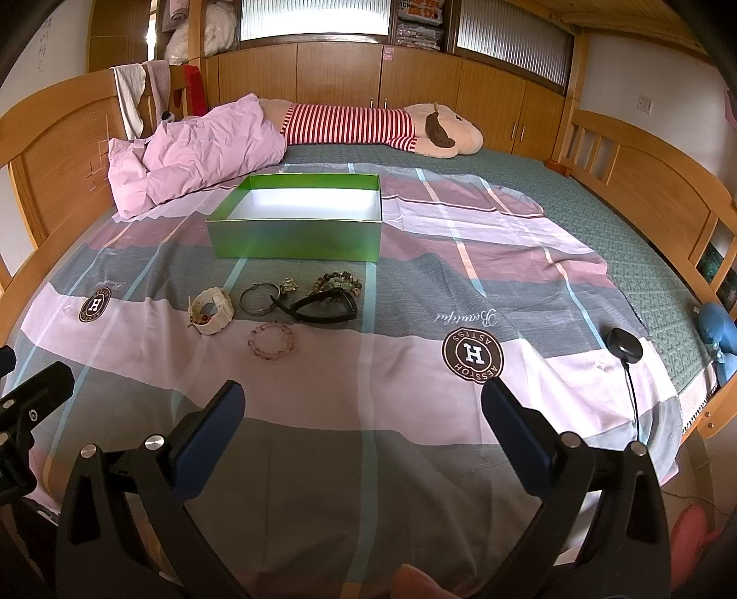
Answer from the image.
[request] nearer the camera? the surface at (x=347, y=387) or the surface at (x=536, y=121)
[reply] surface at (x=347, y=387)
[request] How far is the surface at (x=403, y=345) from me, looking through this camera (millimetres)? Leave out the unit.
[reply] 326
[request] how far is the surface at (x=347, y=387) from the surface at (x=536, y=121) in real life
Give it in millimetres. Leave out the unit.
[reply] 1653
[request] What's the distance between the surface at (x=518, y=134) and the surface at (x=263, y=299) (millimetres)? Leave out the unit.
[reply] 1543
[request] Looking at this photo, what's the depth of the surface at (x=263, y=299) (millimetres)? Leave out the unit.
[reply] 367
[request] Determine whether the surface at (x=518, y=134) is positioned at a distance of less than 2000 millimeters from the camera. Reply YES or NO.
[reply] YES
